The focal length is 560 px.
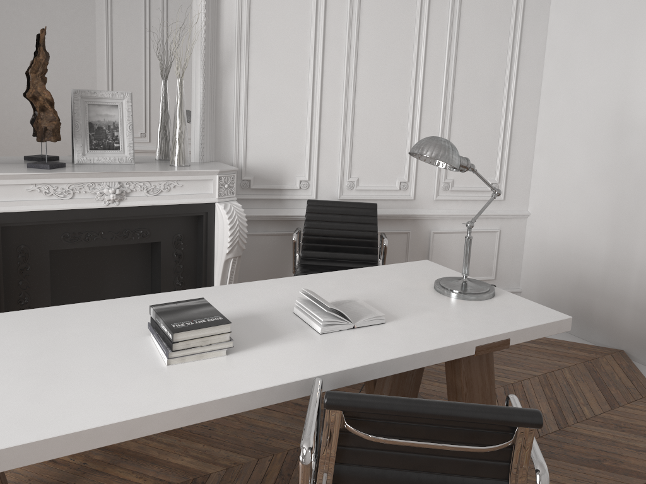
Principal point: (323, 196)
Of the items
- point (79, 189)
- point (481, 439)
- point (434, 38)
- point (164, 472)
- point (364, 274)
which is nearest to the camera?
point (481, 439)

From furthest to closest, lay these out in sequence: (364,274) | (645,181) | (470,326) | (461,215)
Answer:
(461,215) > (645,181) > (364,274) > (470,326)

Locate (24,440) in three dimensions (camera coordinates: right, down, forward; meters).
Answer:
(-0.69, 0.57, 1.30)

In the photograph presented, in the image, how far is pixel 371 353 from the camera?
1.84 meters

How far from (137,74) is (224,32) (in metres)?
0.64

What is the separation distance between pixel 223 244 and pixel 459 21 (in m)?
2.33

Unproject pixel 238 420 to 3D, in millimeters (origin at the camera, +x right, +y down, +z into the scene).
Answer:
(-414, 1103, 2744)

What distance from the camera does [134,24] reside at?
10.9 feet

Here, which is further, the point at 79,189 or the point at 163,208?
the point at 163,208

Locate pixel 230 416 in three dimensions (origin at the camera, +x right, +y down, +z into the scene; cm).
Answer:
(-46, 110, 277)

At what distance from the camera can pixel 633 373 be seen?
347cm

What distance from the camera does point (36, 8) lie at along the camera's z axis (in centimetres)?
307

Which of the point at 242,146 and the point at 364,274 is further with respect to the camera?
the point at 242,146

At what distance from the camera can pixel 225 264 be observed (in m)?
3.39

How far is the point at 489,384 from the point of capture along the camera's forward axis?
220cm

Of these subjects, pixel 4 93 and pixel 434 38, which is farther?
pixel 434 38

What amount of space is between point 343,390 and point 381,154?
5.63ft

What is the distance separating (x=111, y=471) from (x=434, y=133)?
297cm

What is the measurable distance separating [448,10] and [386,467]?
340 centimetres

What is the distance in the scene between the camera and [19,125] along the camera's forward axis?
10.2ft

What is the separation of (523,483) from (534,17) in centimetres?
368

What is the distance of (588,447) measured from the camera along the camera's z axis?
266 centimetres

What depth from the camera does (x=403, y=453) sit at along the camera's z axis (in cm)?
133
